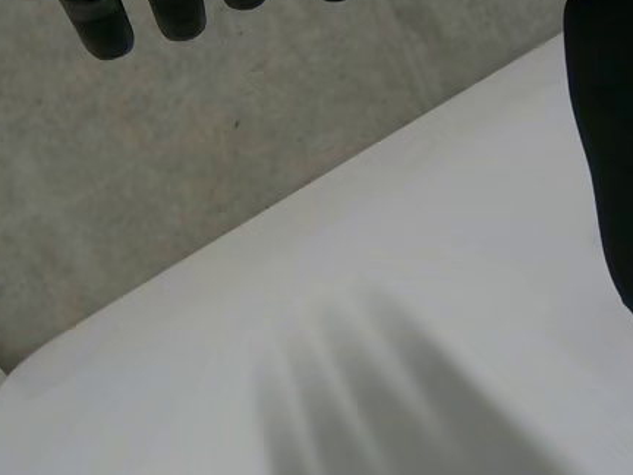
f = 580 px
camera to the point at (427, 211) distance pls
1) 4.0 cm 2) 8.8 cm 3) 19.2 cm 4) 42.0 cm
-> 4
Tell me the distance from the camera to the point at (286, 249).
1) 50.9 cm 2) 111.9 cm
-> 1
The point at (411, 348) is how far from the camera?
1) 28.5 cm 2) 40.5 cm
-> 1
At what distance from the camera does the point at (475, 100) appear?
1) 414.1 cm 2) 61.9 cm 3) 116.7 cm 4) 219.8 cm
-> 2
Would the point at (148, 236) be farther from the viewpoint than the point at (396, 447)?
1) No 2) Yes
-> 2
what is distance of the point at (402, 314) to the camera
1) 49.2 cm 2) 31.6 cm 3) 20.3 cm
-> 2
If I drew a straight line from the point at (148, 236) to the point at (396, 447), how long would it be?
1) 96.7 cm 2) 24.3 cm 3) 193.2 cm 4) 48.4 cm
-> 4
